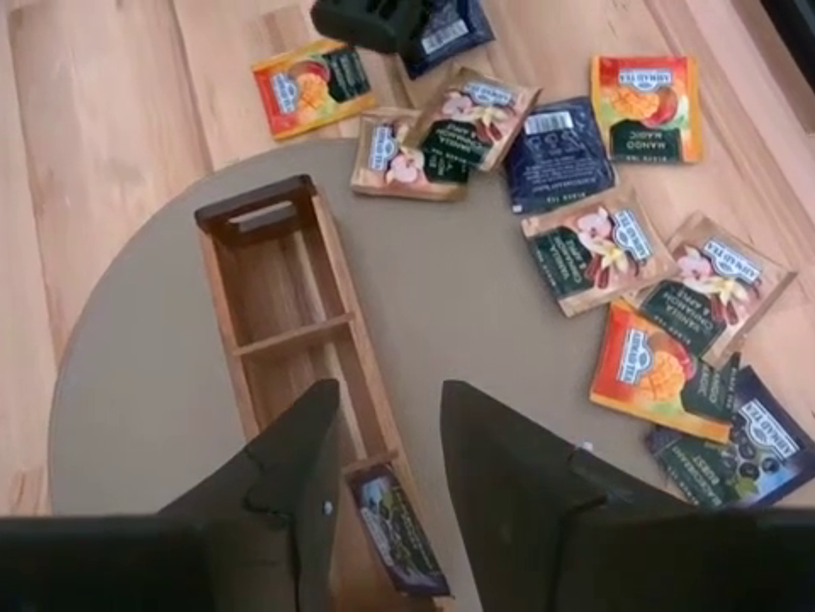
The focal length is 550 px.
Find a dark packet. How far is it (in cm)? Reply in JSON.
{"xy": [739, 475], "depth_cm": 29.5}
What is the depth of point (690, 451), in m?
0.30
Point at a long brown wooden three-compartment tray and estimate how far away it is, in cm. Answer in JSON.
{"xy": [267, 298], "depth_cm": 35.2}
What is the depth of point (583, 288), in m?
0.33
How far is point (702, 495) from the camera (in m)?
0.30
